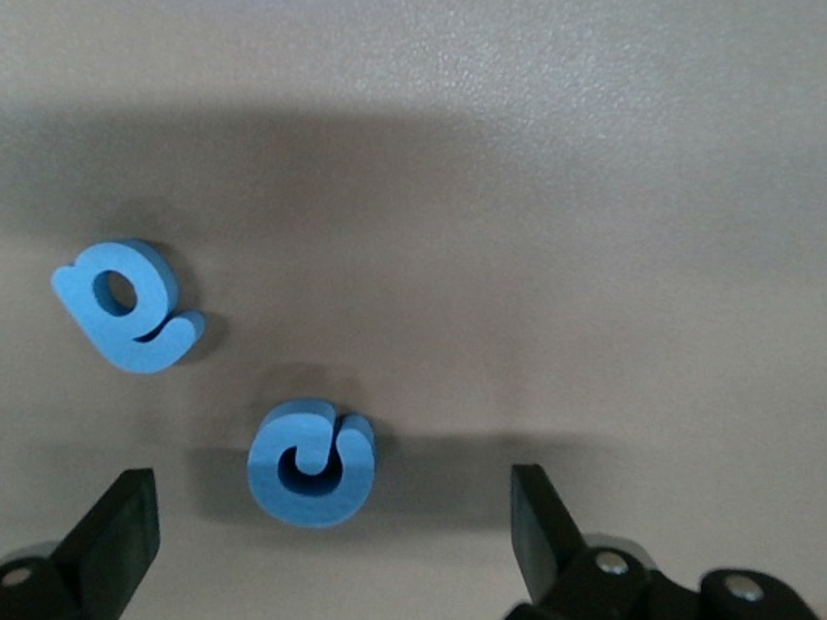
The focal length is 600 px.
The physical width of the small blue letter at column 311, row 463 comes out to 3 centimeters.
The z-distance from the camera to the small blue letter at column 311, row 463 is 15 centimeters.
